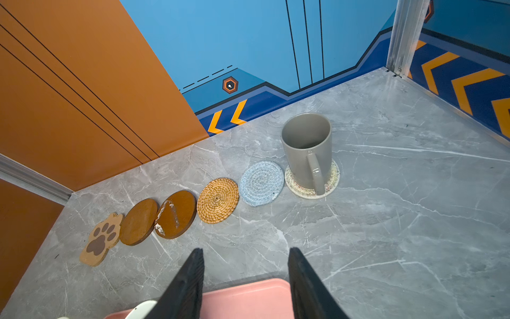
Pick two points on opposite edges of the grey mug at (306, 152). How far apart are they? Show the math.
True size: about 13.1 cm
Endpoints: (306, 113), (306, 188)
Apparent size = 188 - 113 = 75 px
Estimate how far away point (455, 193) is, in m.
0.271
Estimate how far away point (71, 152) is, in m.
0.585
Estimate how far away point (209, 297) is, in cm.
29.8
